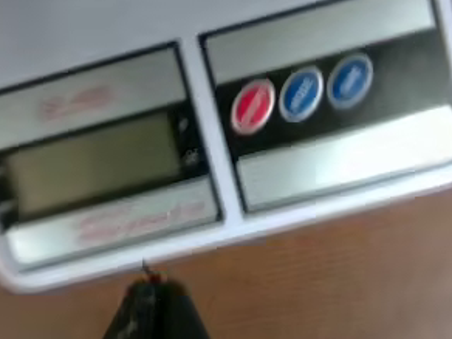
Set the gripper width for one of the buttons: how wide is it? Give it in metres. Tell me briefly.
Measured across, one of the buttons comes to 0.012 m.

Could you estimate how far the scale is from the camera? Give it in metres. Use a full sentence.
The distance from the camera to the scale is 0.149 m.

